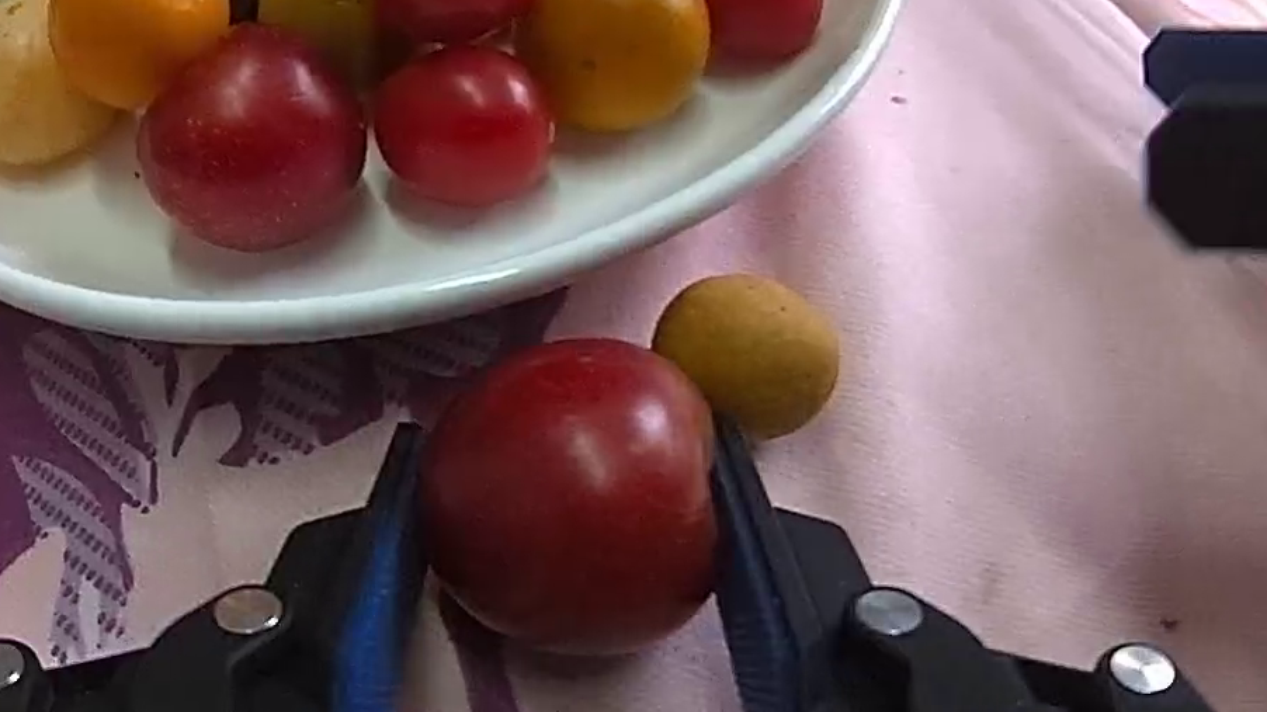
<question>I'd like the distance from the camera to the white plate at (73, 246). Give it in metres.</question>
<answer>0.150</answer>
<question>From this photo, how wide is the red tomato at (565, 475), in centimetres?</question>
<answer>3.5</answer>
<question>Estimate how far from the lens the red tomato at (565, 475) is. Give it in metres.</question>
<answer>0.094</answer>
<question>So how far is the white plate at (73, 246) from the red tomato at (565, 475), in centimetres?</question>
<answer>11.4</answer>
